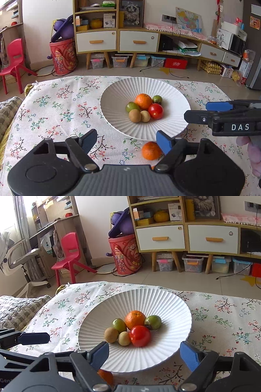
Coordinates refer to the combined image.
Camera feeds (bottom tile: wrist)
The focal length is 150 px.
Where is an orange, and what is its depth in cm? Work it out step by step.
Position in the image: (135, 319)
Edges: (125, 322), (145, 315)
Span in pixels = √((145 − 125)² + (322 − 315)²) = 21 px
Real span ≈ 4.1 cm
Distance from the camera = focal length × real span ÷ span in pixels = 150 × 4.1 ÷ 21 = 29.3 cm
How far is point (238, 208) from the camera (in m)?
0.843
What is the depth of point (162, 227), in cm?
97.2
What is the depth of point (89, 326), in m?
0.289
